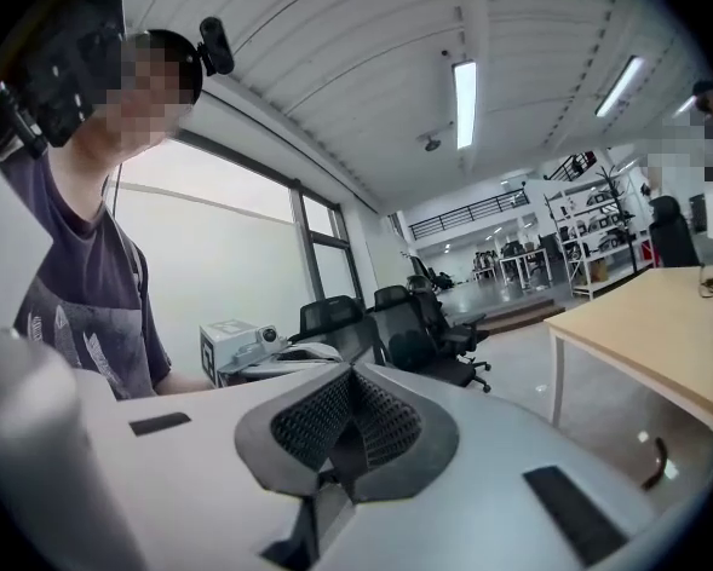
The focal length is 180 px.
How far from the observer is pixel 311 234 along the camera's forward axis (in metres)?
2.03

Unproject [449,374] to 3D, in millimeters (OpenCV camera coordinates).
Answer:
(655, 633, 1145)

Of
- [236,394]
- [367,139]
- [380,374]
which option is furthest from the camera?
[367,139]

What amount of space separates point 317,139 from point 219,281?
5.879 ft

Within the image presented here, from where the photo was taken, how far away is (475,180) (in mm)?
2824

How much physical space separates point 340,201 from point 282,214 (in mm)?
1226

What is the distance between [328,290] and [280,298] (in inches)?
26.58

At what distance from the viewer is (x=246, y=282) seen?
4.362ft

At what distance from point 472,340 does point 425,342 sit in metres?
0.43

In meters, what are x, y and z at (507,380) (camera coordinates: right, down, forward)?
(1.421, 0.911, 1.331)

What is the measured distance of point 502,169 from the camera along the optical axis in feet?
8.37

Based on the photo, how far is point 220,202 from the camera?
122.1cm

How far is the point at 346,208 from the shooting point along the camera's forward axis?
2747 mm

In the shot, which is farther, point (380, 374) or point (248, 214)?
point (248, 214)

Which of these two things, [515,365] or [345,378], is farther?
[515,365]

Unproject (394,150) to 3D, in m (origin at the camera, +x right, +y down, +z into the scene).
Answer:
(0.514, -1.833, 2.108)

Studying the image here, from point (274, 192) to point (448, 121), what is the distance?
7.509 ft

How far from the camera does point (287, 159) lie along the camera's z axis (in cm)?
162.8

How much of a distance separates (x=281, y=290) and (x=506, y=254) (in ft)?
16.65

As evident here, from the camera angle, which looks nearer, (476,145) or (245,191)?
(245,191)

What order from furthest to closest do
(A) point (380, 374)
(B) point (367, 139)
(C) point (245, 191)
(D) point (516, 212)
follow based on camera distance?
1. (D) point (516, 212)
2. (B) point (367, 139)
3. (C) point (245, 191)
4. (A) point (380, 374)

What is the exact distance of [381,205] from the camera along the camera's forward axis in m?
3.68

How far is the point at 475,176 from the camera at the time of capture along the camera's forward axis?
9.184 ft
